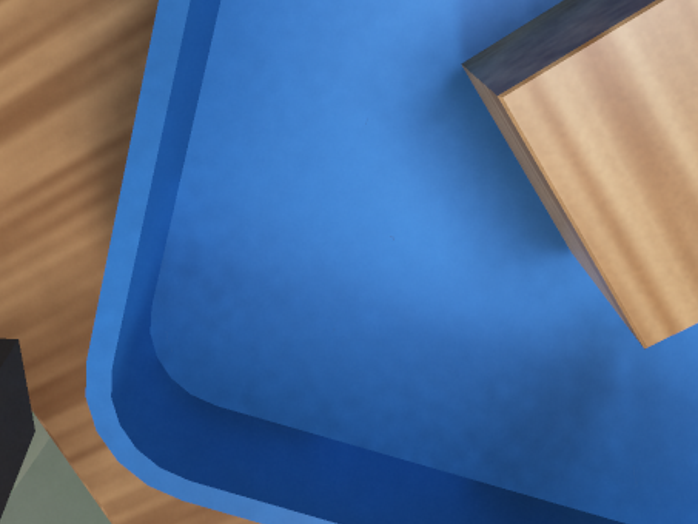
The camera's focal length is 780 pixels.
Question: Estimate, in the real 3D scene, the distance from the cube at x=683, y=116 to the tray at x=402, y=235.
A: 0.094 meters B: 0.050 meters
Answer: B

Question: Estimate, in the real 3D scene, the distance from pixel x=338, y=100 to pixel x=339, y=275.
A: 0.130 meters B: 0.060 meters C: 0.028 meters D: 0.279 meters
Answer: C

Question: Estimate, in the real 3D scene, the distance from pixel x=205, y=204 to pixel x=418, y=116.
A: 0.062 meters B: 0.036 meters C: 0.183 meters D: 0.107 meters
Answer: B

Question: Estimate, in the real 3D scene, the distance from pixel x=164, y=520 to pixel x=486, y=185.
A: 0.043 meters B: 0.087 meters C: 0.174 meters D: 0.022 meters
Answer: B

Question: What's the z-distance of the tray at x=402, y=235 from the camera?
A: 0.125 meters B: 0.273 meters
Answer: A

Question: Where along the depth axis is pixel x=338, y=100, counting from the camera?
A: 0.215 meters B: 0.118 meters
Answer: B

Question: The cube at x=683, y=116 — depth?
A: 0.084 meters B: 0.149 meters C: 0.047 meters
Answer: A

Question: Please report the distance between the lens and pixel x=339, y=275.
A: 0.240 meters B: 0.127 meters C: 0.453 meters D: 0.067 meters
Answer: B

